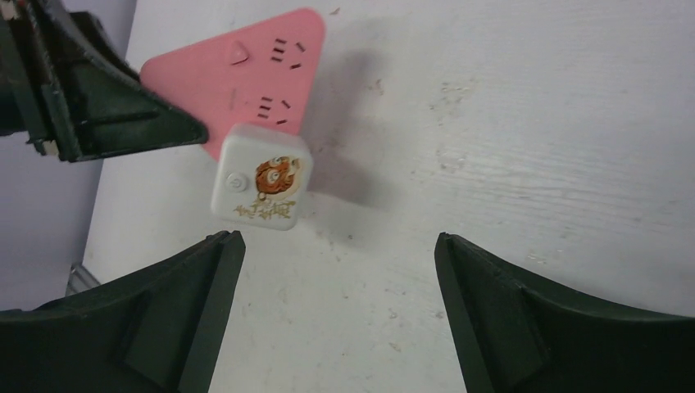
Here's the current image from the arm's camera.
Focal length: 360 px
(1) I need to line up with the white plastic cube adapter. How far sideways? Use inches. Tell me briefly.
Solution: 1.7 inches to the left, roughly.
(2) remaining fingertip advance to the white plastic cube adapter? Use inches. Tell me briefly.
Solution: 2.8 inches or so.
